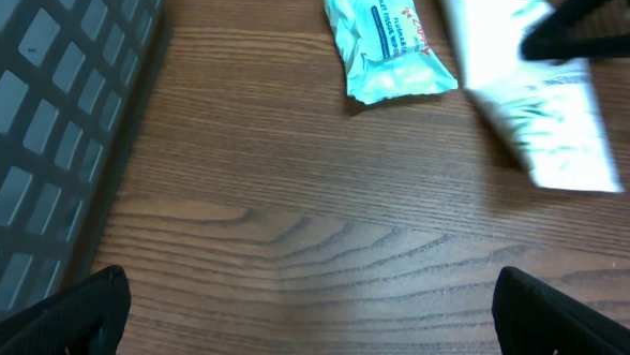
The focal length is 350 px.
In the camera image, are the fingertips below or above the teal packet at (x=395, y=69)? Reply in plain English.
In the camera image, the fingertips are below the teal packet at (x=395, y=69).
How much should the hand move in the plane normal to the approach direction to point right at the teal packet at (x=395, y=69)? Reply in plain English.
The sideways and vertical offset from the gripper's axis to the teal packet at (x=395, y=69) is 6 cm right and 2 cm up.
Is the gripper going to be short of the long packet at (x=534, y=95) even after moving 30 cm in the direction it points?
no
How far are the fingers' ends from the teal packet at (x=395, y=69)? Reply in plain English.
Measured at the fingertips, my distance to the teal packet at (x=395, y=69) is 20 cm.
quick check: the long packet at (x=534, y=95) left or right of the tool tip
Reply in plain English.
Compared with the jaws, the long packet at (x=534, y=95) is off to the right.
